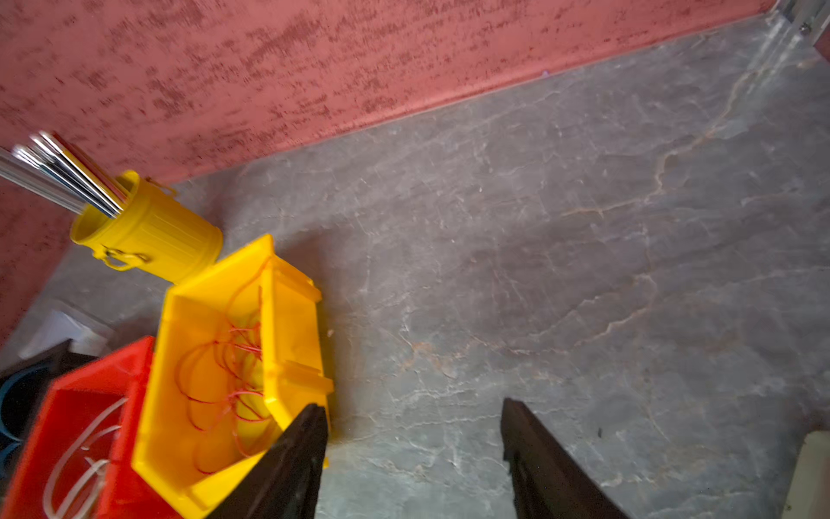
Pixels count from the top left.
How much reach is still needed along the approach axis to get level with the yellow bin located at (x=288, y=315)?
5.4 inches or so.
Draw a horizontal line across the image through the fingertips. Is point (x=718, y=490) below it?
Yes.
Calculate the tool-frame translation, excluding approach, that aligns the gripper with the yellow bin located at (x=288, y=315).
Go 4.1 inches to the left and 2.6 inches down.
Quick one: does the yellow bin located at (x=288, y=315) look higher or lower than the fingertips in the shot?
The yellow bin located at (x=288, y=315) is higher in the shot.
